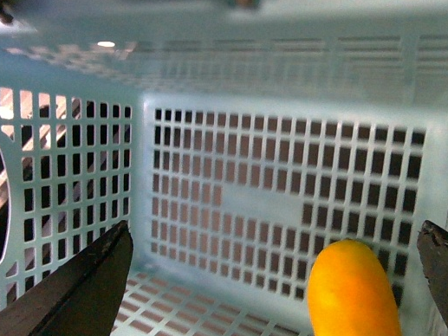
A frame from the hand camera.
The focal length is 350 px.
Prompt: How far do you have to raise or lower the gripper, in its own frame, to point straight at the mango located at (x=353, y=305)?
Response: Shift 140 millimetres down.

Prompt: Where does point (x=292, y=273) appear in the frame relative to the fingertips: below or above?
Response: Point (x=292, y=273) appears below the fingertips in the frame.

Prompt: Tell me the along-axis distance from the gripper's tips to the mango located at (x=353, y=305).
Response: 77 millimetres.

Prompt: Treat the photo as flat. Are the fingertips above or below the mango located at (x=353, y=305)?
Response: In the photo, the fingertips are above the mango located at (x=353, y=305).

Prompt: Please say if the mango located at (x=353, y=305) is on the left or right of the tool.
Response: Easy: right.

